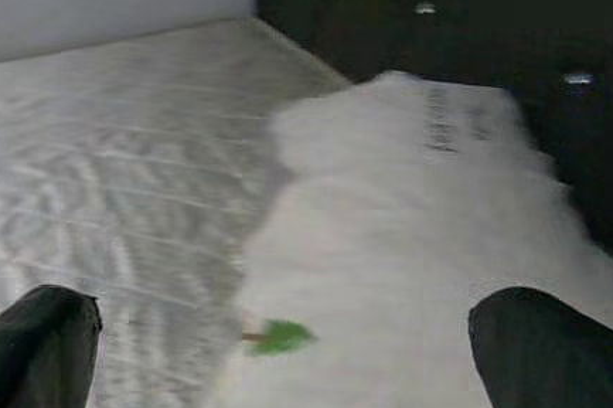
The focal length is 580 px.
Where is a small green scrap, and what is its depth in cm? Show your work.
Pixel: (285, 335)
Opposite edges: (251, 341), (309, 331)
Size in pixels = √((309 − 251)² + (341 − 331)²) = 59 px
Actual size ≈ 4.3 cm
Distance = focal length × actual size ÷ size in pixels = 580 × 4.3 ÷ 59 = 42.3 cm
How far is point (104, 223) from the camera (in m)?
0.779
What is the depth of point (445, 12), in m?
0.791
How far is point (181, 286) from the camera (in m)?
0.670
